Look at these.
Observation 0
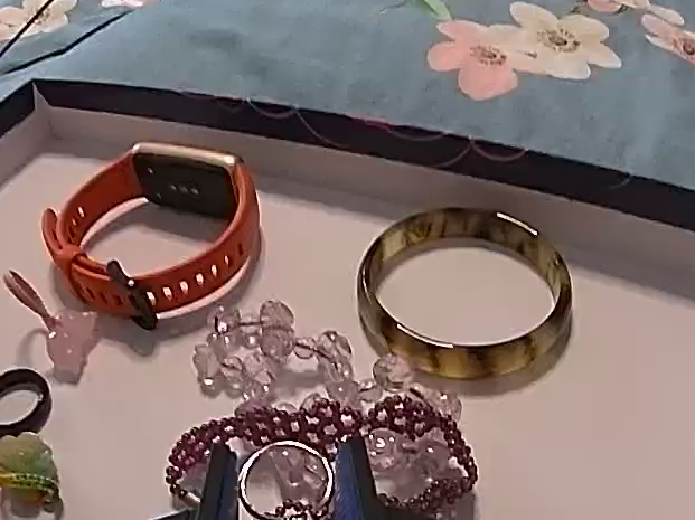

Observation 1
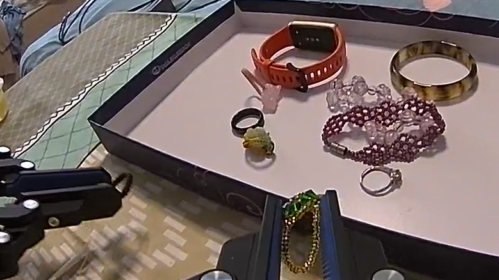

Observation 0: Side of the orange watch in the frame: left.
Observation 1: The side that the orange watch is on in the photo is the right.
